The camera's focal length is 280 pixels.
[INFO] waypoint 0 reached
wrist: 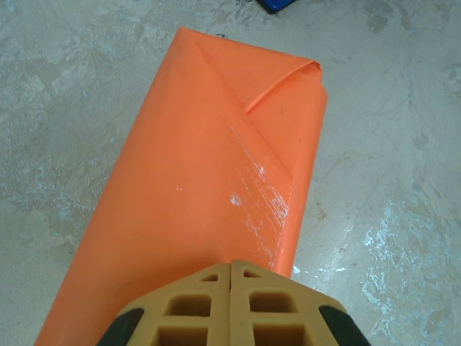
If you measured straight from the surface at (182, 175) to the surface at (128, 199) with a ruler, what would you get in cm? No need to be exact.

2 cm

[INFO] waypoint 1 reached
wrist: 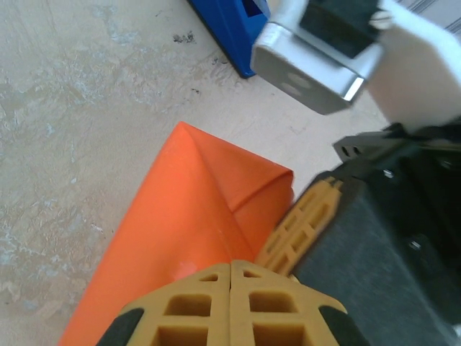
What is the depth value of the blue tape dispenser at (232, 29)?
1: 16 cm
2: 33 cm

2

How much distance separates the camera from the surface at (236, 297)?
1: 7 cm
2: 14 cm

1

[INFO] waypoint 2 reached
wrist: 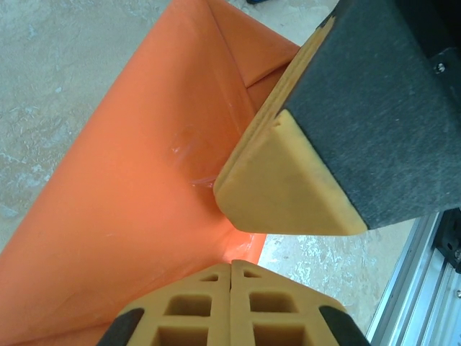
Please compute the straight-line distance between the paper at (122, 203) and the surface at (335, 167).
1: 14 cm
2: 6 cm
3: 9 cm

2

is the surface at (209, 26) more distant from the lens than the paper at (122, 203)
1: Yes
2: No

1

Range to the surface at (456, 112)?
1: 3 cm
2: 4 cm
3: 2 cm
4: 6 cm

4

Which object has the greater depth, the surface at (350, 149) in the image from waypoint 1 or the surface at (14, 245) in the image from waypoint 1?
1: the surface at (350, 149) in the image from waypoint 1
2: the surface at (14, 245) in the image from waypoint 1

2

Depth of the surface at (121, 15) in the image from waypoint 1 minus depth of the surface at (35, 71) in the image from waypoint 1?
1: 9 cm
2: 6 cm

2

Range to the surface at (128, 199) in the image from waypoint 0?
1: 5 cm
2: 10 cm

2

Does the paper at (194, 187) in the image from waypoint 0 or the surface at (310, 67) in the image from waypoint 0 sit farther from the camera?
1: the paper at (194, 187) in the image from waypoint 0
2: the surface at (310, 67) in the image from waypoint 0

2

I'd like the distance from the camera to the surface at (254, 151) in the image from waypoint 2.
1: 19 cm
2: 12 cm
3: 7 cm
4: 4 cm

3

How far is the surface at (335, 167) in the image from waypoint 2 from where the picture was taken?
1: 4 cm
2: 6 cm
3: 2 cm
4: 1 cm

2

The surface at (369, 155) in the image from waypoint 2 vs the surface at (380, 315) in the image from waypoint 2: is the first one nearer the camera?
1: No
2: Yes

2

